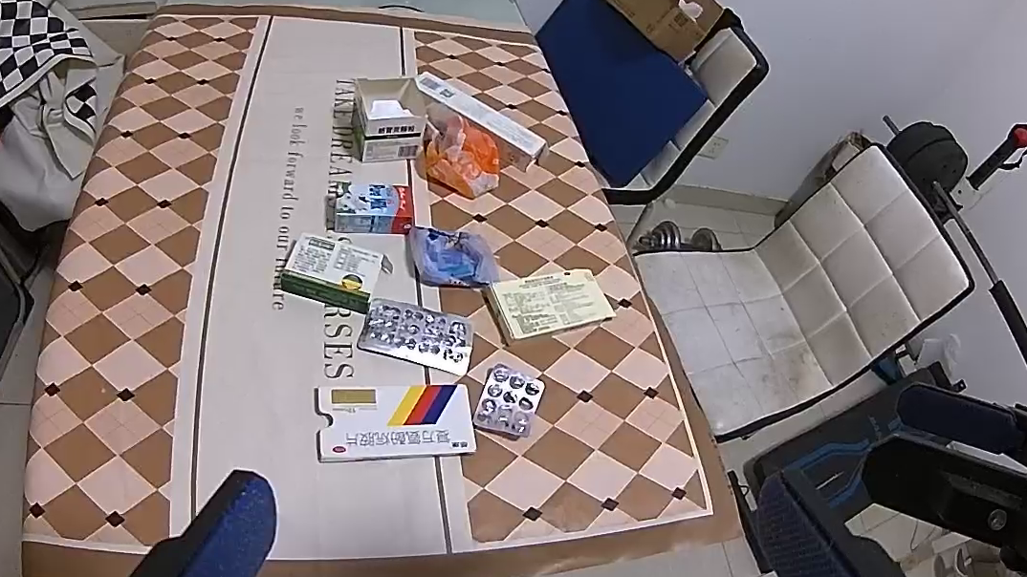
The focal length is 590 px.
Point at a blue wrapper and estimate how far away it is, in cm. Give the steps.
Pixel: (449, 258)
Endpoints: (407, 256), (495, 259)
Apparent size = √((495 − 407)² + (259 − 256)²) = 88 px
Physical size ≈ 9.9 cm
Depth = focal length × physical size ÷ apparent size = 590 × 9.9 ÷ 88 = 66.4 cm
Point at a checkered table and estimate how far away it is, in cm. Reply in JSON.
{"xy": [127, 325], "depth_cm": 49.4}
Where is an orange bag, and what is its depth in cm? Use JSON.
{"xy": [462, 158], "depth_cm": 71.7}
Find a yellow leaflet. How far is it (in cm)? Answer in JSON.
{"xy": [553, 306], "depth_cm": 65.8}
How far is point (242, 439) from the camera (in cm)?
47.7
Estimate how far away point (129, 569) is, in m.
0.376
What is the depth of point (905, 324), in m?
1.024
